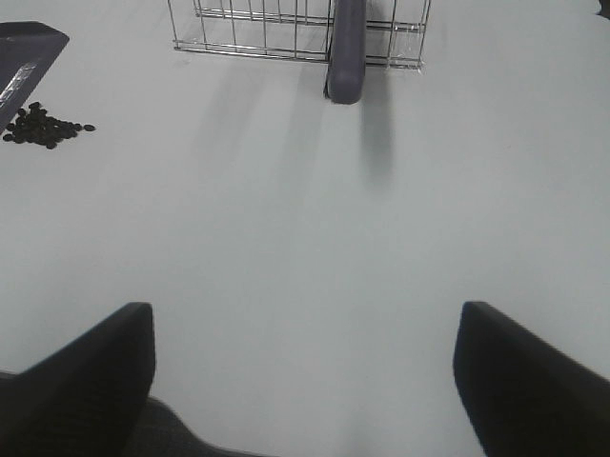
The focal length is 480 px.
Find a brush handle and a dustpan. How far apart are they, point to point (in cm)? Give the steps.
Brush handle: pixel (345, 49), depth ≈ 37.1 cm
Dustpan: pixel (24, 57), depth ≈ 56.9 cm
Difference in the image plane ≈ 36.7 cm
Depth difference = 56.9 - 37.1 = 19.8 cm
Distance = sqrt(difference in the image plane^2 + depth difference^2) = sqrt(36.7^2 + 19.8^2) = 41.7 cm
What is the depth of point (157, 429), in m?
0.32
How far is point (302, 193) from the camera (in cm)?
44.8
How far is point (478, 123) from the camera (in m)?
0.51
